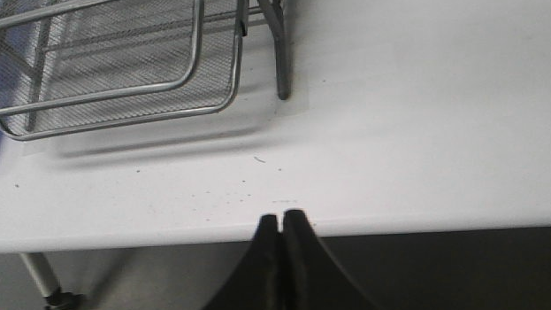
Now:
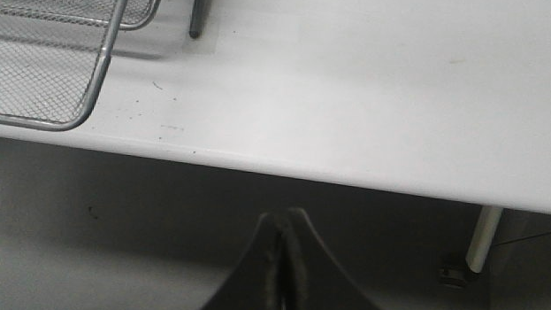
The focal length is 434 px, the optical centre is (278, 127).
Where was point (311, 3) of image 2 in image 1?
[402, 24]
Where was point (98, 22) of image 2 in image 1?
[187, 112]
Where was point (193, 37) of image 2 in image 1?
[283, 99]
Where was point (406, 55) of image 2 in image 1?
[539, 47]
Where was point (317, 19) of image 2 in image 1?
[414, 39]
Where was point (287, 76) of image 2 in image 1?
[397, 112]
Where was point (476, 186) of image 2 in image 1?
out of view
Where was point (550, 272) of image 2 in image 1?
out of view
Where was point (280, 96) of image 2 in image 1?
[395, 138]
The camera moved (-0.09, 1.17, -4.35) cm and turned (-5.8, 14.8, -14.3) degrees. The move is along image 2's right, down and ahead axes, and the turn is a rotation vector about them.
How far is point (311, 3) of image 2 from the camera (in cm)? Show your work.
Same point in image 1: (402, 24)
Lens distortion: small
Corrected for the turn = (402, 24) rotated by (5.8, -14.8, 14.3) degrees = (316, 2)
Parallax in x = 316 − 311 = 5 px, too small to triangulate
Estimated depth ≈ 42.2 cm
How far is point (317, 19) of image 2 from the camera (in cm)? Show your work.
Same point in image 1: (414, 39)
Lens distortion: small
Corrected for the turn = (414, 39) rotated by (5.8, -14.8, 14.3) degrees = (322, 20)
Parallax in x = 322 − 317 = 5 px, too small to triangulate
Estimated depth ≈ 41.5 cm
